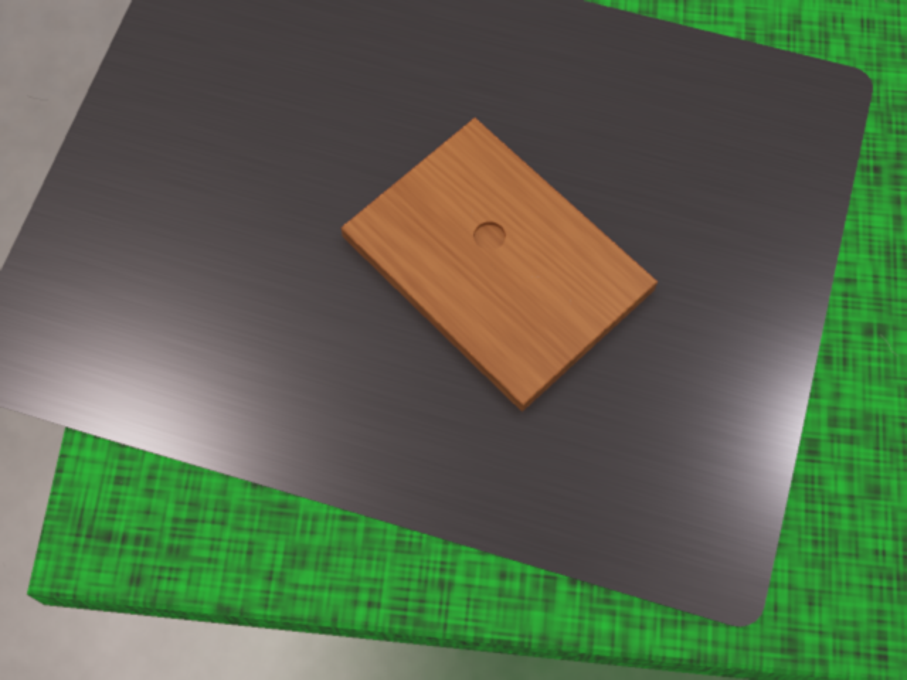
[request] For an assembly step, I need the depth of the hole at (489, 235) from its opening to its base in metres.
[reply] 0.003
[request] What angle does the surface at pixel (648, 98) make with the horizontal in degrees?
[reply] 0
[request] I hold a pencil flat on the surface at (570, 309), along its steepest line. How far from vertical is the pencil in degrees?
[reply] 90
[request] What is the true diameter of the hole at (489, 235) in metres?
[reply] 0.015
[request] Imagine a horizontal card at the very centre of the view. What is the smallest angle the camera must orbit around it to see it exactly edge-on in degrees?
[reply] 68
